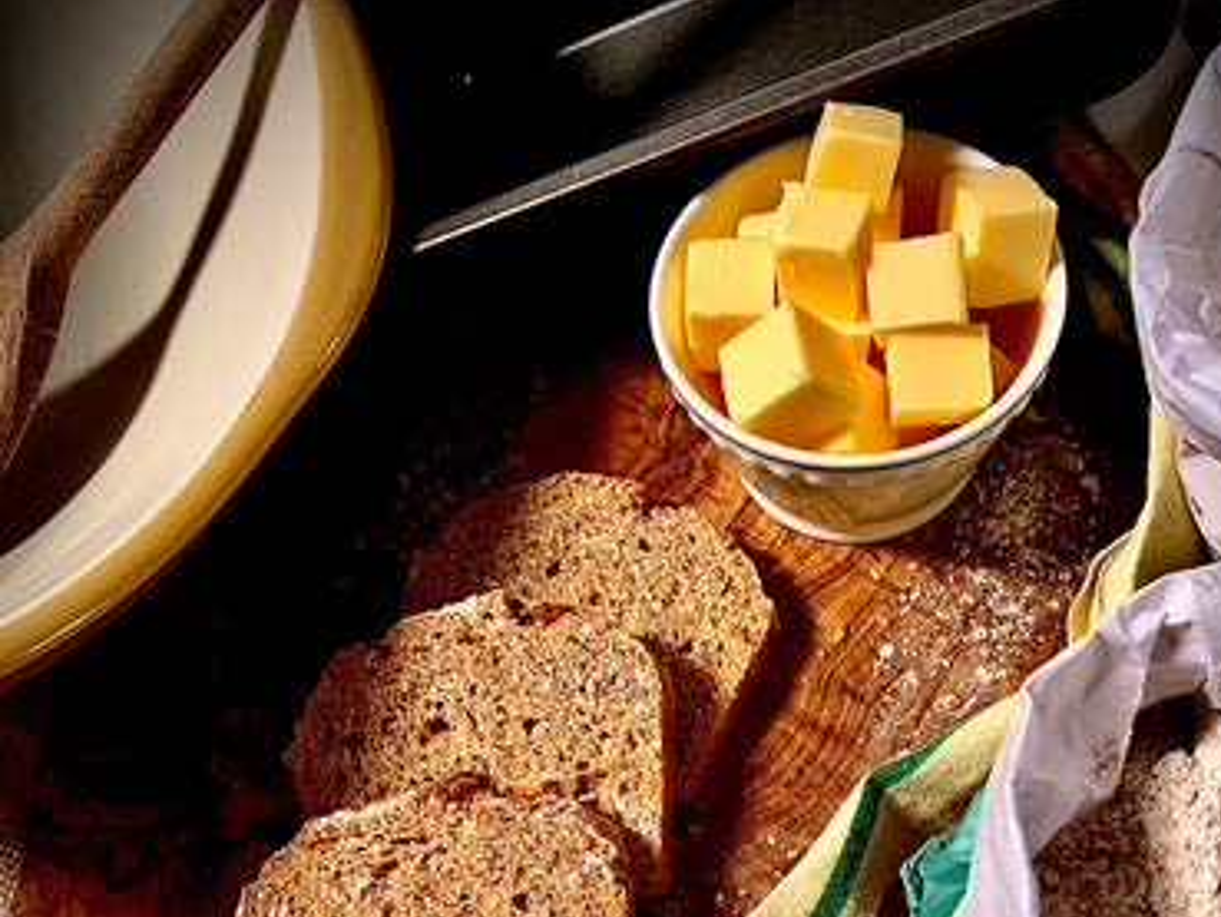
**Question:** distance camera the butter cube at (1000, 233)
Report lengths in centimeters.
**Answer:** Maybe 50.0 cm.

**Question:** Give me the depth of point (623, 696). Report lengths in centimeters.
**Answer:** I'd say 52.0 cm.

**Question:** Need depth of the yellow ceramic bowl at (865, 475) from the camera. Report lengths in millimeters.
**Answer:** 502 mm.

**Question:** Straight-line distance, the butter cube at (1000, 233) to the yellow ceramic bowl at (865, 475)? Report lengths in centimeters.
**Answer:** That's roughly 6.1 cm.

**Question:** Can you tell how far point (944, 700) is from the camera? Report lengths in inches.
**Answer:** About 21.2 in.

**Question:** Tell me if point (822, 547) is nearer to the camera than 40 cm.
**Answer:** no

